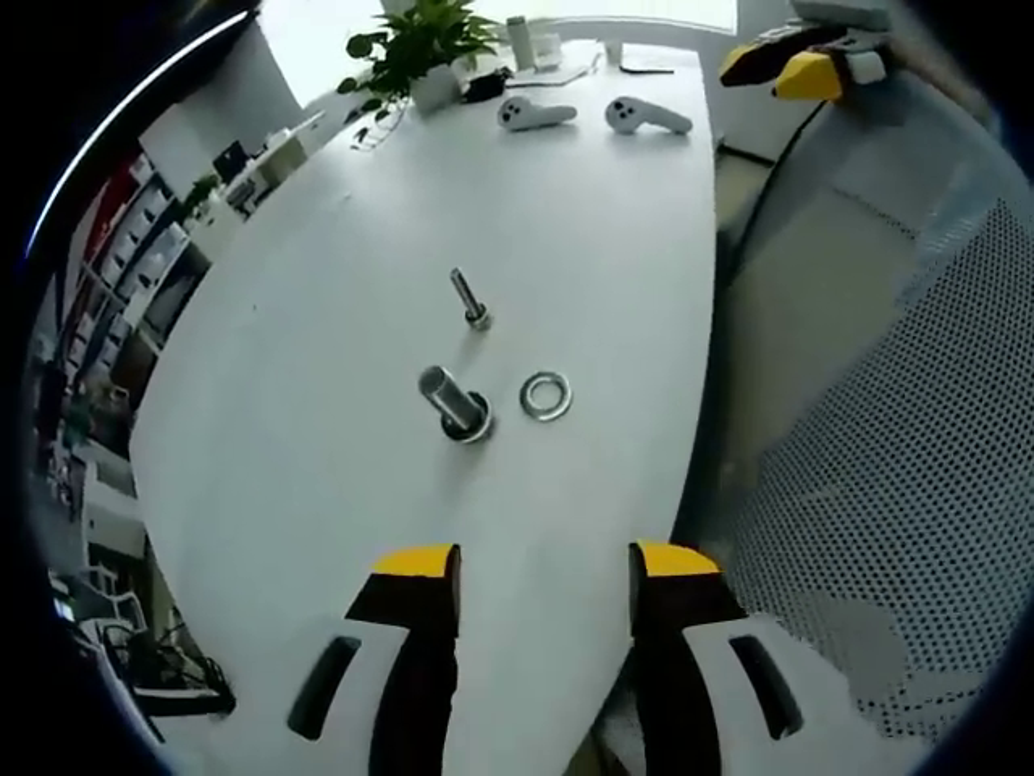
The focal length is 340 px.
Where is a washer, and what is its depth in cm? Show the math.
Location: (540, 413)
Endpoints: (527, 415), (564, 378)
Span in pixels = √((564 − 527)² + (415 − 378)²) = 52 px
Actual span ≈ 3.7 cm
Depth = focal length × actual span ÷ span in pixels = 340 × 3.7 ÷ 52 = 24.2 cm
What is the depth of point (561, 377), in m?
0.244
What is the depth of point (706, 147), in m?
0.357
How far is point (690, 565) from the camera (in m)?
0.083
